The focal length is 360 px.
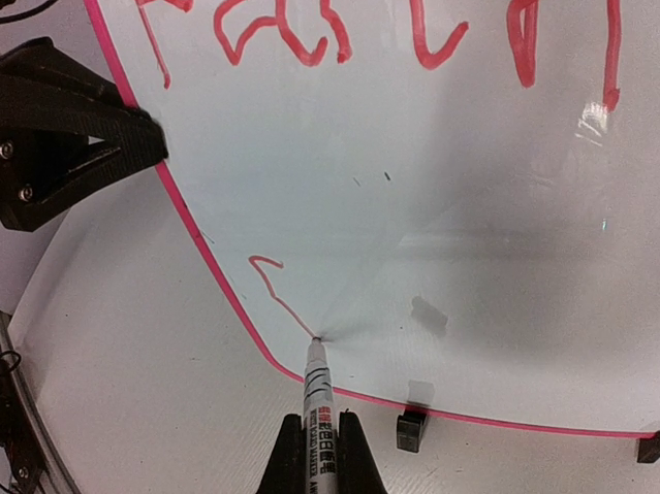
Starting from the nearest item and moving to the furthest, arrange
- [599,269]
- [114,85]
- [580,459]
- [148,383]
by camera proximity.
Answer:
1. [599,269]
2. [114,85]
3. [580,459]
4. [148,383]

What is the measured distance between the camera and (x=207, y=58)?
8.1 cm

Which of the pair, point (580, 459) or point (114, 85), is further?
point (580, 459)

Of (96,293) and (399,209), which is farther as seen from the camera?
(96,293)

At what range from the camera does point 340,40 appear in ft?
0.223

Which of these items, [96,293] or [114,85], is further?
[96,293]

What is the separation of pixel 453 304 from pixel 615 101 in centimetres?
7.9

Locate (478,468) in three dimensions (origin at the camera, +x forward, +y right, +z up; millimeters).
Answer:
(172, 90, -133)

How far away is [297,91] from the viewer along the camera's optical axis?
0.263ft

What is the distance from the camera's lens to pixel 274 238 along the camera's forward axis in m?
0.123

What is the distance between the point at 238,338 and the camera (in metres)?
0.259

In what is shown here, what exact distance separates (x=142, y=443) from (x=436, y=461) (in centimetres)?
23.7

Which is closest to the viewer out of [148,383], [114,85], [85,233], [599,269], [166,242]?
[599,269]

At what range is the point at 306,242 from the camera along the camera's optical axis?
0.118m

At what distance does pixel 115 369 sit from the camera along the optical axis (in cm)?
28.5

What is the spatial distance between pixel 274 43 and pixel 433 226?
62 millimetres

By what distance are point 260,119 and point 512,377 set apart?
137 mm

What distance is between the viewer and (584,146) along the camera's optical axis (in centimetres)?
6.2

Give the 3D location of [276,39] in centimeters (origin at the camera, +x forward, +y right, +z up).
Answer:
(7.2, -1.2, 4.8)

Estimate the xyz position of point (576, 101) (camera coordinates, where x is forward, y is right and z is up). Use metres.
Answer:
(0.057, 0.051, 0.030)

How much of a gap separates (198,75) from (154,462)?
29.2cm

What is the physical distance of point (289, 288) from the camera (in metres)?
0.141

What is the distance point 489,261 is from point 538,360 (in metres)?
0.057
